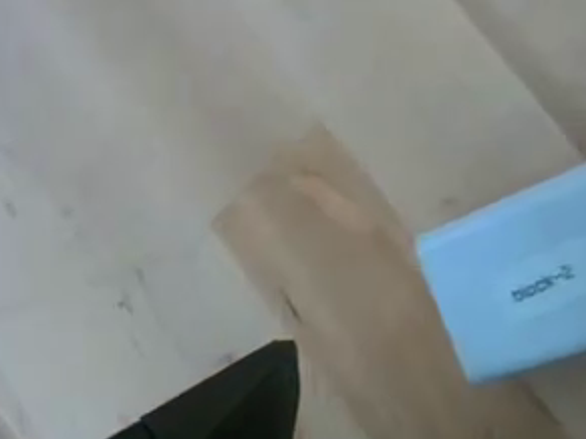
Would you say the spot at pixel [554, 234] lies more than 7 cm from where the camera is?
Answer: yes
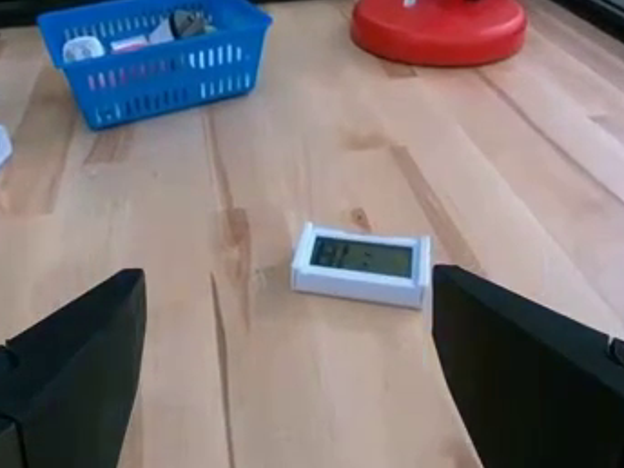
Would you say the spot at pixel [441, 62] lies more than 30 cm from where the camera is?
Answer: yes
